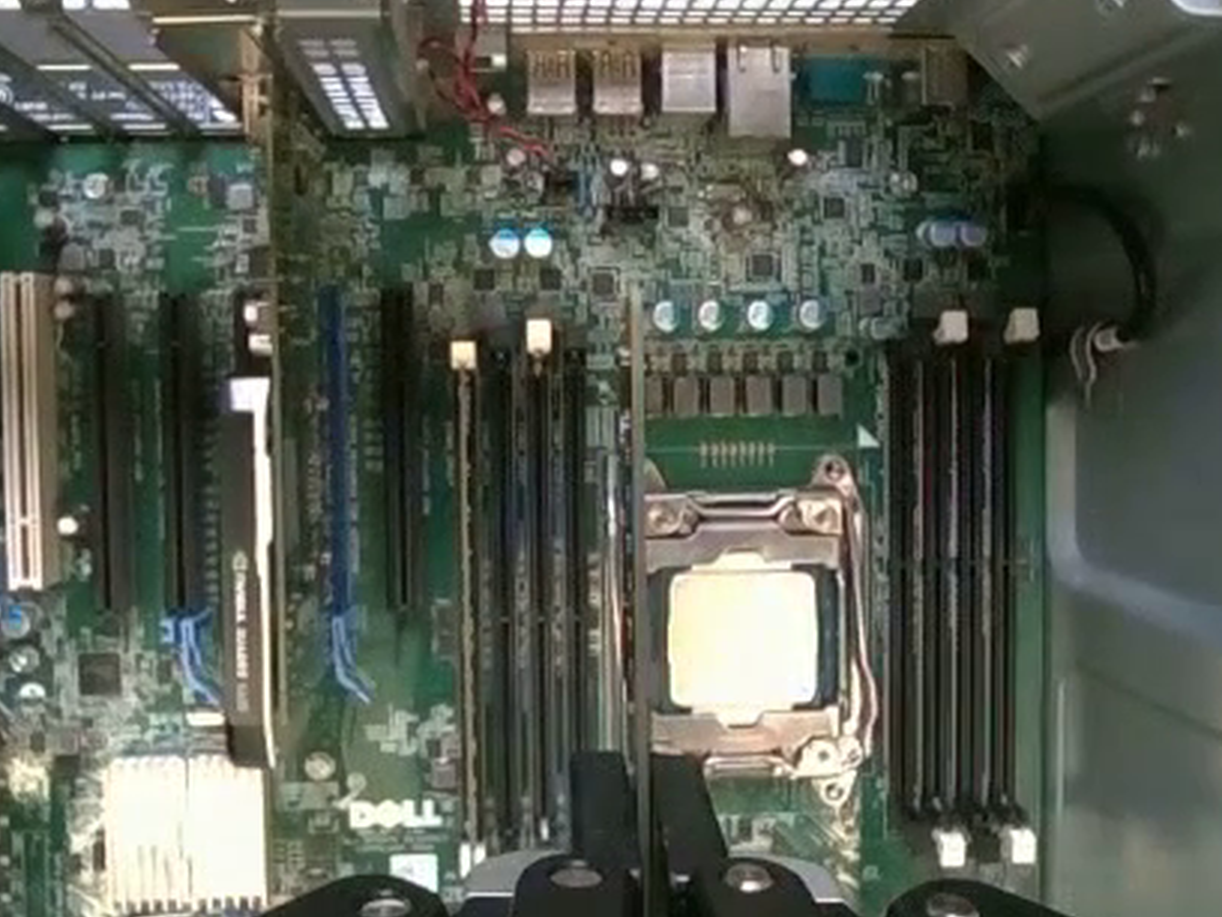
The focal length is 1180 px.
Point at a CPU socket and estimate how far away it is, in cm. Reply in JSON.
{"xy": [759, 576], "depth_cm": 33.5}
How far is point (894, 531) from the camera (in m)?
0.341
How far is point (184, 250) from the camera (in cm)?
33.2
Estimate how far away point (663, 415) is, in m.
0.336
